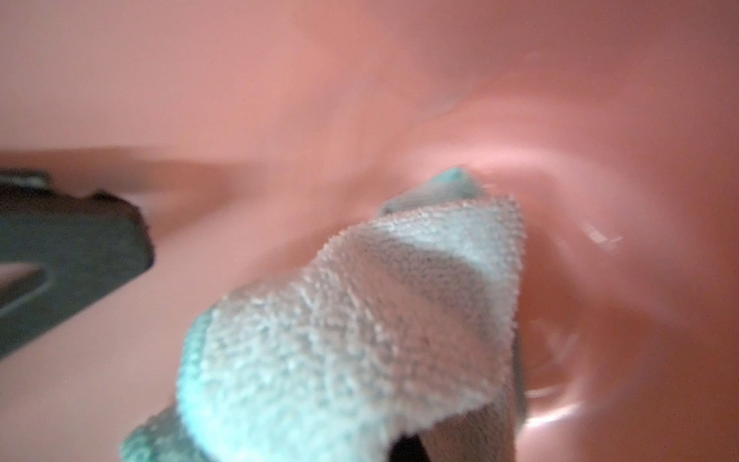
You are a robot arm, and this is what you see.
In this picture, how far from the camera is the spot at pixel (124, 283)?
around 62mm
